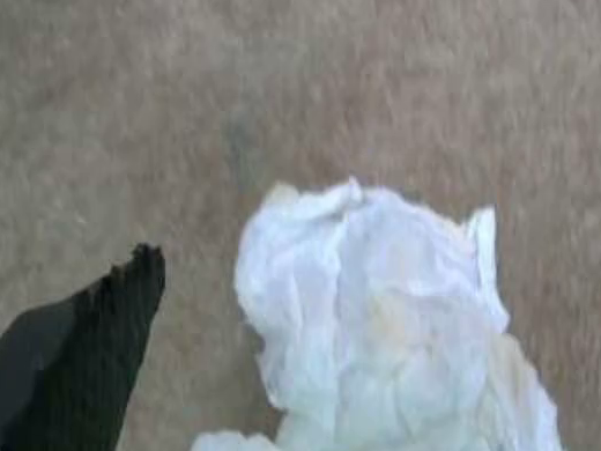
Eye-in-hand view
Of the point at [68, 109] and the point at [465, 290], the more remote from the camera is the point at [68, 109].
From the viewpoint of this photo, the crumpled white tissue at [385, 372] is 16.8 centimeters away.
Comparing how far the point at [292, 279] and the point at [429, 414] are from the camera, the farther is the point at [292, 279].
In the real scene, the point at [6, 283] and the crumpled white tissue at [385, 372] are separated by 15.1 centimeters, point to point.
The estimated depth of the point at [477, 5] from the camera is 23.5 centimeters.
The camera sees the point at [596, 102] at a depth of 20.8 centimeters.
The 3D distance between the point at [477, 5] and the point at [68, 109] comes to 17.8 centimeters.
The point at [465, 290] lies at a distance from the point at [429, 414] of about 3.4 centimeters.
